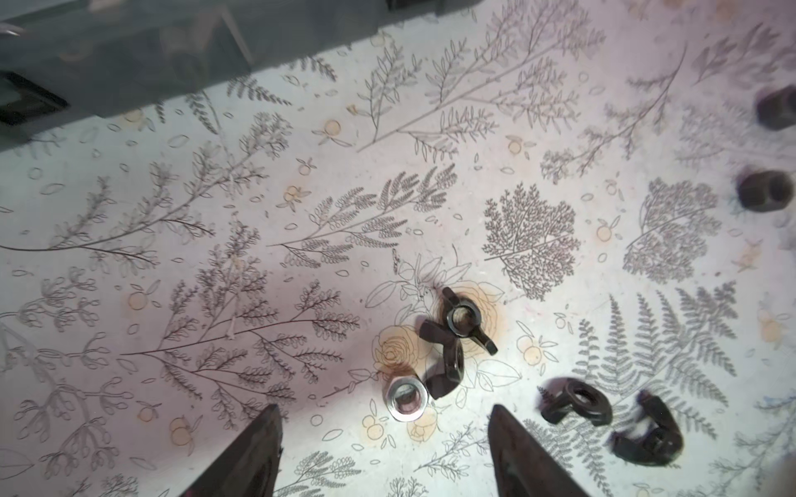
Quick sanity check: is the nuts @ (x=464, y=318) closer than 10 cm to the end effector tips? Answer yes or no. Yes
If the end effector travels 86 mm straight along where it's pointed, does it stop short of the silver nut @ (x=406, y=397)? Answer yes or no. No
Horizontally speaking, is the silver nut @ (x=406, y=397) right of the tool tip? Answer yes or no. Yes
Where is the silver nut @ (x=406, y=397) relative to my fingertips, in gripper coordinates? Right by 1.2 cm, down by 4.5 cm, forward by 4.5 cm
